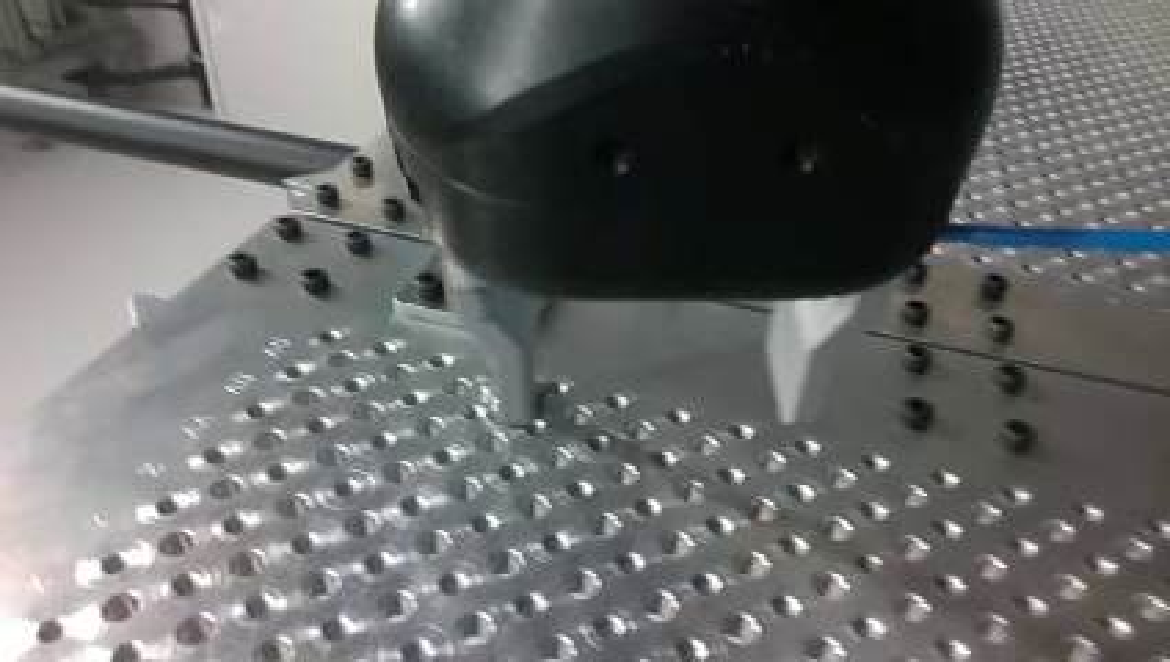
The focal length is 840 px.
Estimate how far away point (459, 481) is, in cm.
23.6
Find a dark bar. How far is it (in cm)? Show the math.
Pixel: (222, 147)
Opposite edges: (169, 165), (178, 116)
Apparent size = √((178 - 169)² + (165 - 116)²) = 50 px
Actual size ≈ 2.8 cm
Distance = focal length × actual size / apparent size = 840 × 2.8 / 50 = 47.0 cm
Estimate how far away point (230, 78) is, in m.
1.756
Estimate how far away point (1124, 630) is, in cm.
21.0
